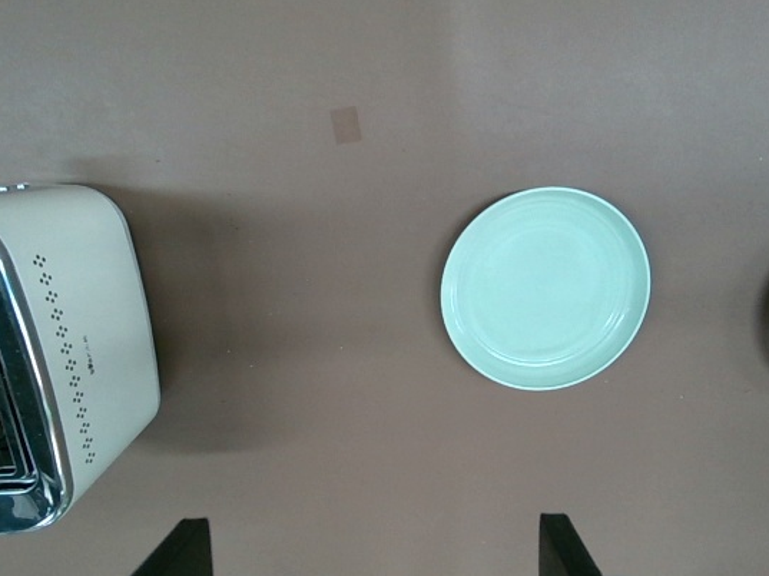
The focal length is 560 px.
**Suppose the image is cut down the middle and the two halves trade places. Would the toaster then sit in the right-hand half?**
yes

**After a vertical flip (top swapped with bottom), which half of the image would the plate near 547,275 be in, right or left?**
right

**Is it false that the plate near 547,275 sits right of the photo's centre?**
no

